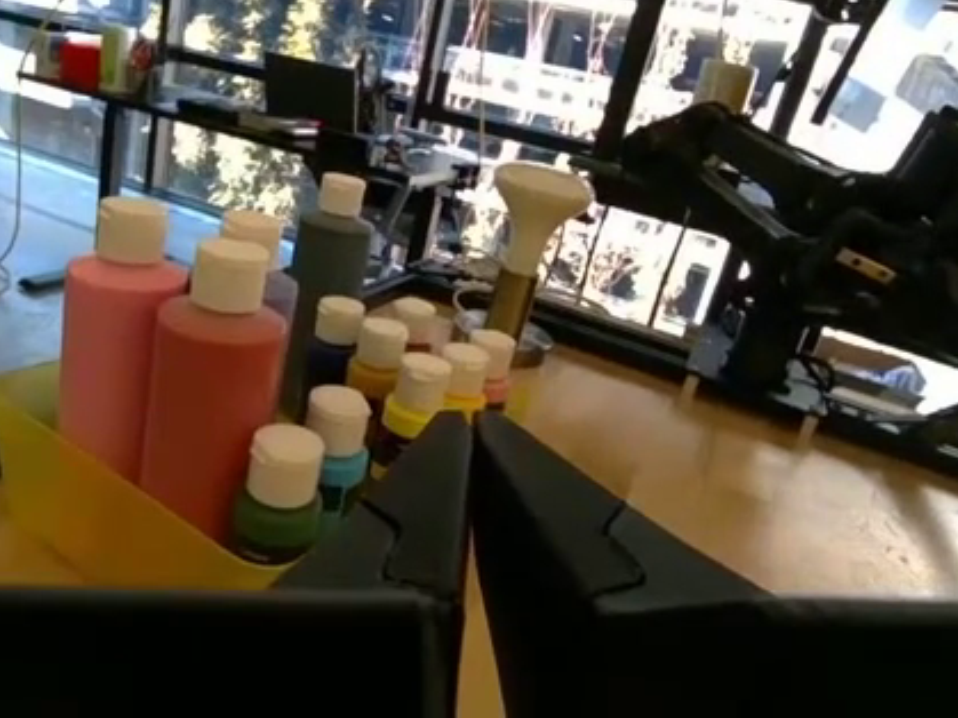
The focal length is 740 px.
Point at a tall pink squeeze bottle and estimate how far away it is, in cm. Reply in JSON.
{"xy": [122, 282], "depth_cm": 30.2}
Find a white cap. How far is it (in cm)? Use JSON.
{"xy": [284, 469], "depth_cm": 27.8}
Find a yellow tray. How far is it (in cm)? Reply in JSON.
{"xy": [131, 547], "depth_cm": 30.3}
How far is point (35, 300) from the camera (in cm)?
259.3
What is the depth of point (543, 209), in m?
0.652
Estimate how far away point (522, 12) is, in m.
3.163
